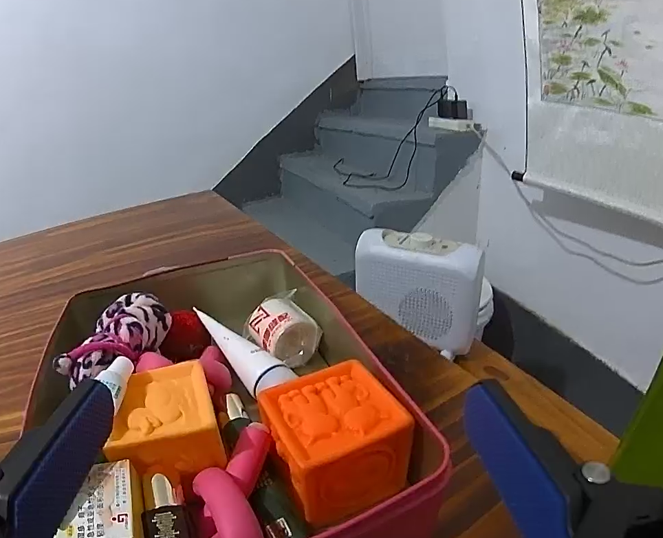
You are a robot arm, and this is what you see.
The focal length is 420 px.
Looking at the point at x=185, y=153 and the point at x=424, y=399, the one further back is the point at x=185, y=153.
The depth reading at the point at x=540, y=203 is 43.6 in.
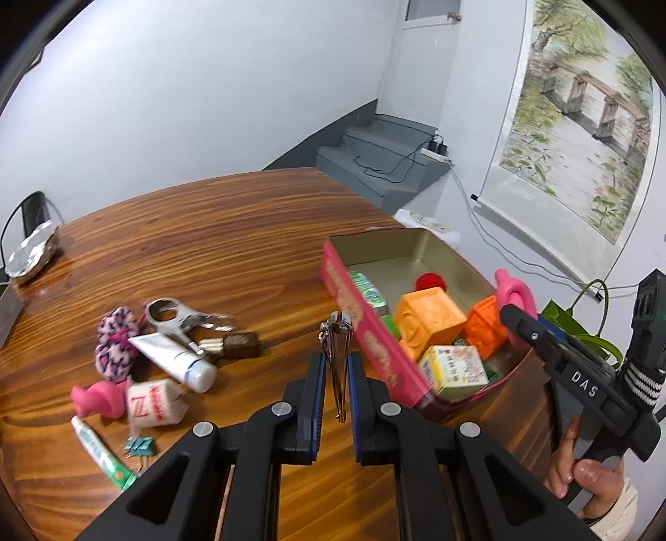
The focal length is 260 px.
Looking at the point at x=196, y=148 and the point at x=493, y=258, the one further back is the point at x=196, y=148.
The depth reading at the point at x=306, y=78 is 51.8 in.
